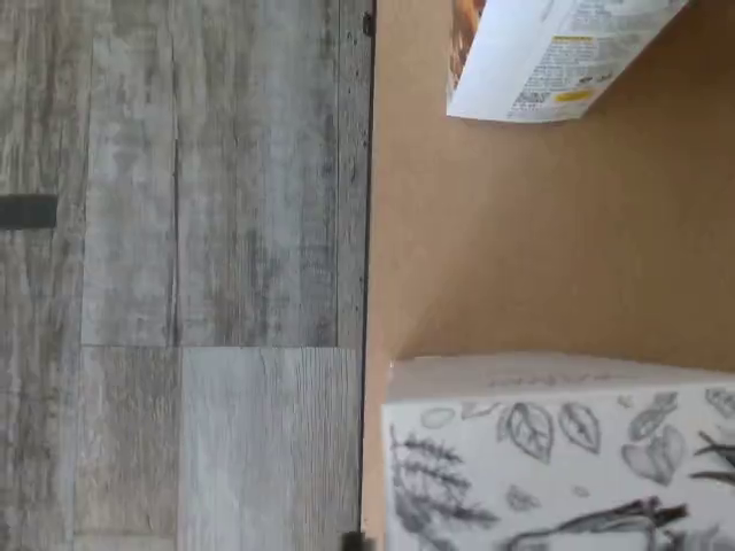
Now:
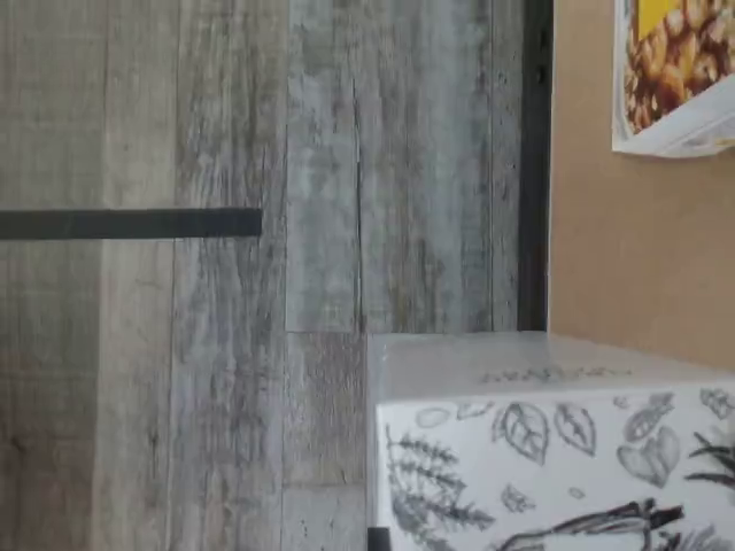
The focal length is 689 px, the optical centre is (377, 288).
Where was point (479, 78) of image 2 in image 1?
[324, 38]
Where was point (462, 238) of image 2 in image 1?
[301, 230]
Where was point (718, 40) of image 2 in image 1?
out of view
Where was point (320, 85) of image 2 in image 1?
[132, 47]
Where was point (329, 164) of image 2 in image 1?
[140, 142]
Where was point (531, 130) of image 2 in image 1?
hidden
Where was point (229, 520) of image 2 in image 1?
out of view
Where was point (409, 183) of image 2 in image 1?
[238, 164]
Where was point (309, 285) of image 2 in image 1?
[112, 287]
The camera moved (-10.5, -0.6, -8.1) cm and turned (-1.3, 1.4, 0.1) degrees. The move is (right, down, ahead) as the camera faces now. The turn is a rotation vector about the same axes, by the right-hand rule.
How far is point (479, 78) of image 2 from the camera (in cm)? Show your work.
In image 1: (324, 38)
Lens distortion: small
Corrected for the turn = (324, 38) rotated by (1.3, -1.4, -0.1) degrees = (306, 20)
Disparity in x = 306 - 479 = -173 px
Pixels from centre = 306 - 377 = -71 px
Depth = (focal length · move right - pixels from centre · move ahead) / disparity = (689 · (-10.5) - (-71) · (-8.1)) / (-173) = (-7234.5 - 575.1) / (-173) = -7809.6 / (-173) = 45.1 cm
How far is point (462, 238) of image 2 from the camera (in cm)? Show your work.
In image 1: (301, 230)
Lens distortion: small
Corrected for the turn = (301, 230) rotated by (1.3, -1.4, -0.1) degrees = (284, 214)
Disparity in x = 284 - 462 = -178 px
Pixels from centre = 284 - 377 = -93 px
Depth = (focal length · move right - pixels from centre · move ahead) / disparity = (689 · (-10.5) - (-93) · (-8.1)) / (-178) = (-7234.5 - 753.3) / (-178) = -7987.8 / (-178) = 44.9 cm
